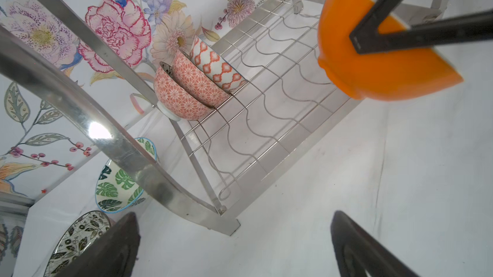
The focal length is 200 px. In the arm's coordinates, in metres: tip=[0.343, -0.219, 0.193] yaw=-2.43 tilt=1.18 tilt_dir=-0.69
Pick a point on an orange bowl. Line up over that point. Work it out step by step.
Orange bowl: pixel (376, 68)
Going straight down, the gripper lands at: (294, 257)
Error right in the picture ~ 0.090 m
Error up in the picture ~ 0.075 m
Picture right, in the arm's axes = (cos(yaw), sin(yaw)) = (cos(-2.43), sin(-2.43)) = (-0.757, -0.653)
Picture up, in the arm's axes = (-sin(yaw), cos(yaw)) = (0.653, -0.757)
Move = error right * picture right + error up * picture up = 0.090 * (-0.757, -0.653) + 0.075 * (0.653, -0.757) = (-0.019, -0.116) m
Target = tip + move = (0.343, -0.219) + (-0.019, -0.116) = (0.324, -0.335) m
Length of the move = sqrt((-0.019)**2 + (-0.116)**2) = 0.118 m
Lined up already (within 0.02 m)? 0.118 >= 0.02, so no
